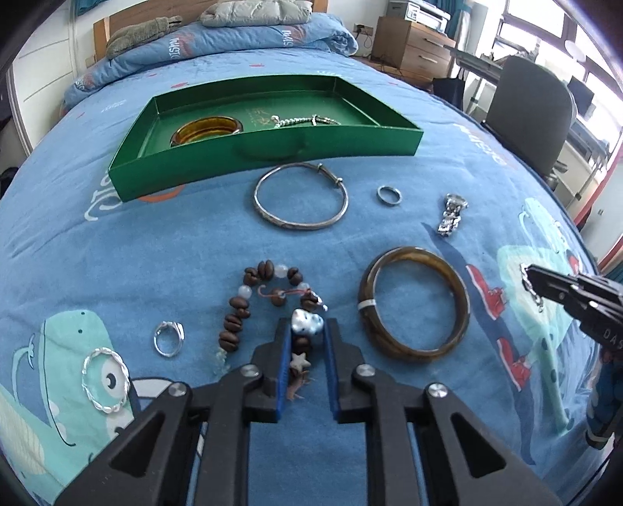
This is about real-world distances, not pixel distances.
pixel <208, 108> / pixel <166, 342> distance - 307 millimetres
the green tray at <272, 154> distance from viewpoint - 181 millimetres
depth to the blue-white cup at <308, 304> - no blue-white cup in view
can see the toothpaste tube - no
